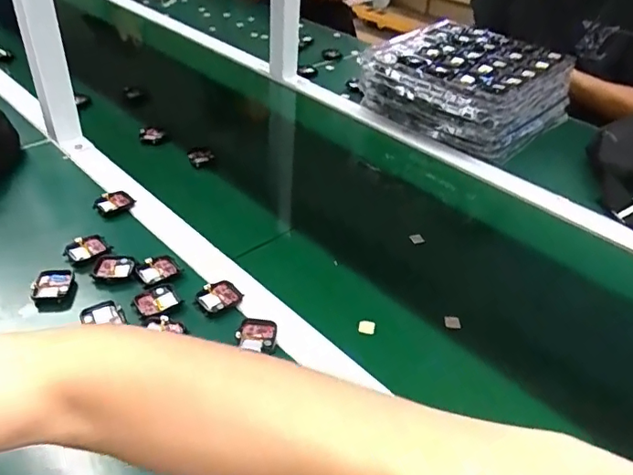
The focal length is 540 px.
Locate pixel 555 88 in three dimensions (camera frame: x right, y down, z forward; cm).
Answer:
(39.7, -24.8, 90.5)

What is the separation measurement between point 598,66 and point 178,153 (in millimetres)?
902

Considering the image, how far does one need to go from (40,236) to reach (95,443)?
44.8 centimetres

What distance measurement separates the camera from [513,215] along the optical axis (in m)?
0.883

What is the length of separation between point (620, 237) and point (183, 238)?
580mm

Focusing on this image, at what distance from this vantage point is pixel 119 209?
693 mm

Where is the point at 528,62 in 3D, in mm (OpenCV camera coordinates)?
(351, -290, 902)

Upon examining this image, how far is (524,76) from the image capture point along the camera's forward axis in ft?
2.823

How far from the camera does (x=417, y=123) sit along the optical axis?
2.933ft

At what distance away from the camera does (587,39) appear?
3.672 ft

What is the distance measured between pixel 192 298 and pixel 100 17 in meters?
1.950

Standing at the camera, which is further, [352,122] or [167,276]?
[352,122]

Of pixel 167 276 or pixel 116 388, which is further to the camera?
pixel 167 276

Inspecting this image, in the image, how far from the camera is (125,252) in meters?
0.621

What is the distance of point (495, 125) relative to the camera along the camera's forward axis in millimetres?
811

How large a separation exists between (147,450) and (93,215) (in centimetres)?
47.3

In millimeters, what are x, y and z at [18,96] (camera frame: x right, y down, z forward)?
(-632, -299, 1129)

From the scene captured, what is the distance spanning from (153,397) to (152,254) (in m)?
0.382

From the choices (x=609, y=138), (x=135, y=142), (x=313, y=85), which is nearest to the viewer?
(x=609, y=138)

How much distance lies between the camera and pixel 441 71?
838 millimetres

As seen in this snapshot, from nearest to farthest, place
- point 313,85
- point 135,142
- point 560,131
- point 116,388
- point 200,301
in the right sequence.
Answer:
point 116,388 → point 200,301 → point 135,142 → point 560,131 → point 313,85

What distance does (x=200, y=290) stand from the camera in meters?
0.575

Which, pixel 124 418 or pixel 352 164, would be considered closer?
pixel 124 418
